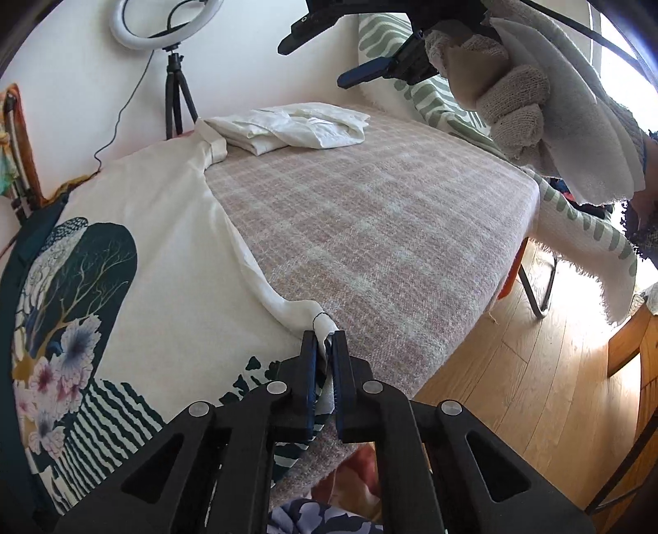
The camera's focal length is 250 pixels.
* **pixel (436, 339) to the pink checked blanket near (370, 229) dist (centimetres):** 10
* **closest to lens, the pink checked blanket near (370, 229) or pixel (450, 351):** pixel (450, 351)
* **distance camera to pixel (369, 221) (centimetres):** 20
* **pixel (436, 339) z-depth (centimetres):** 13
